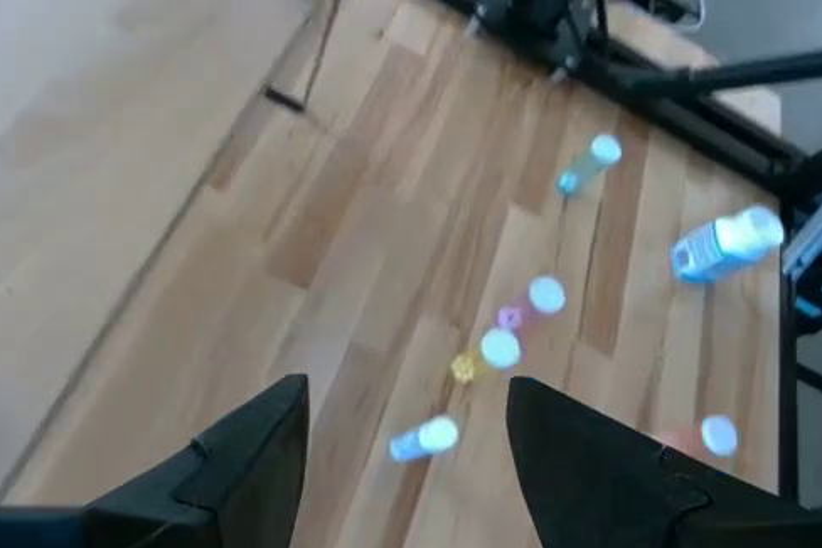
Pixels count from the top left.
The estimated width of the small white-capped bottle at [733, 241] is five centimetres.
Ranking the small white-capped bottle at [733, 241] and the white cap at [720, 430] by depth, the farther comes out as the small white-capped bottle.
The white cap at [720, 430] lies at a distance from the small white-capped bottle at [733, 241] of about eighteen centimetres.
